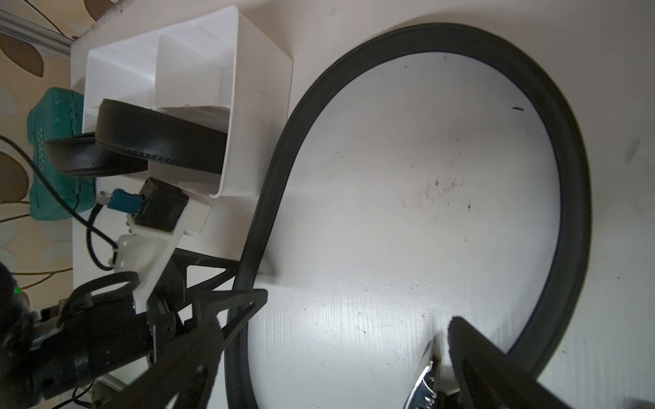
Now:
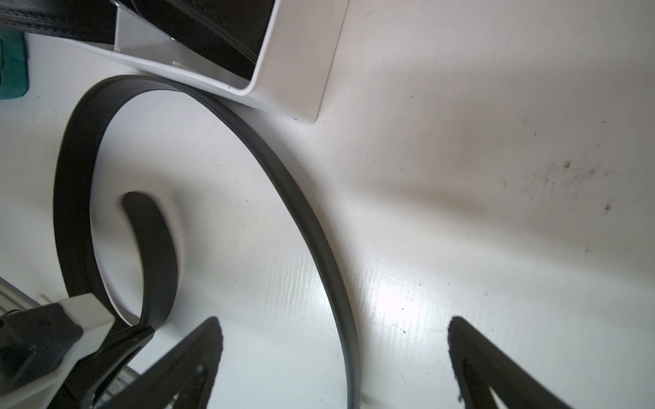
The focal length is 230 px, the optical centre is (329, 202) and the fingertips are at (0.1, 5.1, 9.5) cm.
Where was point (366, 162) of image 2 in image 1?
[315, 208]
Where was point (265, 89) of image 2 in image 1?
[231, 188]
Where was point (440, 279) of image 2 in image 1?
[380, 284]
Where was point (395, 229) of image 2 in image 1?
[342, 252]
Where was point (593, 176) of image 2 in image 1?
[454, 187]
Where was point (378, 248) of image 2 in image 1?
[334, 271]
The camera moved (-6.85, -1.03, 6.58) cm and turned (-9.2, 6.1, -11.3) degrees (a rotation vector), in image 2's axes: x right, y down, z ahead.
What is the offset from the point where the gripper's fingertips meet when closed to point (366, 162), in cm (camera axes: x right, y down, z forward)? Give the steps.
Same point in image 1: (315, 208)
Lens distortion: small
Without the rotation = (315, 208) rotated by (9.2, -6.1, 11.3) degrees = (293, 166)
Parallax in x = 293 - 366 = -73 px
Pixels from centre = 293 - 329 = -36 px
Depth = (focal length * move right - pixels from centre * move ahead) / parallax = (230 * (-6.85) - (-36) * 6.58) / (-73) = (-1575.5 - (-236.88)) / (-73) = -1338.62 / (-73) = 18.3 cm
Right of the camera: about 3.0 cm
Down from the camera: about -2.9 cm
From the fingertips = (right, down, depth) - fingertips = (3.0, -2.9, 18.3) - (0.1, 5.1, 9.5) = (2.9, -8.0, 8.8) cm
Between the fingers? no
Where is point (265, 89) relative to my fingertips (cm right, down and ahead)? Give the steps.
Same point in image 1: (231, 188)
Lens distortion: small
Without the rotation = (231, 188) rotated by (9.2, -6.1, 11.3) degrees = (206, 125)
Parallax in x = 206 - 265 = -59 px
Pixels from centre = 206 - 329 = -123 px
Depth = (focal length * move right - pixels from centre * move ahead) / parallax = (230 * (-6.85) - (-123) * 6.58) / (-59) = (-1575.5 - (-809.34)) / (-59) = -766.16 / (-59) = 13.0 cm
Right of the camera: about -3.7 cm
Down from the camera: about -6.0 cm
From the fingertips = (right, down, depth) - fingertips = (-3.7, -6.0, 13.0) - (0.1, 5.1, 9.5) = (-3.8, -11.1, 3.5) cm
Between the fingers? no
